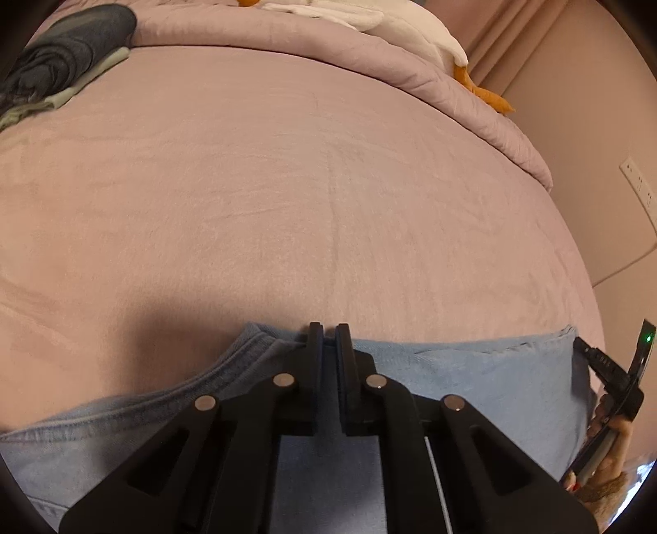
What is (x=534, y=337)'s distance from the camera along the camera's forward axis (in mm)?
189

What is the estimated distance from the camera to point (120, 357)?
78mm

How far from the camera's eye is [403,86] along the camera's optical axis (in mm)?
386

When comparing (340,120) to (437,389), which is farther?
(340,120)

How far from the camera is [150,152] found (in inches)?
5.17

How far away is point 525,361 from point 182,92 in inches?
16.42

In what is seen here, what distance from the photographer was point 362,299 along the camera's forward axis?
0.139 m

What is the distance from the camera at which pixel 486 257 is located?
0.213 m

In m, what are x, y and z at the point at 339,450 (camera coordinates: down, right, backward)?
(0.082, 0.004, -0.093)

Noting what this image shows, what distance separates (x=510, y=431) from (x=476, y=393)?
0.065 meters

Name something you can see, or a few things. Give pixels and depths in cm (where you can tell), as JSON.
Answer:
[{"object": "folded dark grey garment", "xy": [70, 46]}, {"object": "pink bed sheet", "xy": [287, 184], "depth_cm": 16.0}]

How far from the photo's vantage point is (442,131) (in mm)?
353

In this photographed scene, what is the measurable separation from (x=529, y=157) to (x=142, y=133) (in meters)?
0.875

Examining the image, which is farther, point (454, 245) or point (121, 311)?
point (454, 245)

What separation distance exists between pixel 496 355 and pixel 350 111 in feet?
0.948

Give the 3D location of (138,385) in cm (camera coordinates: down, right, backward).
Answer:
(5.0, -8.2, -7.6)

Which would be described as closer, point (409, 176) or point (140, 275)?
point (140, 275)

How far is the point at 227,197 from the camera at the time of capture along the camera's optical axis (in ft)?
0.451
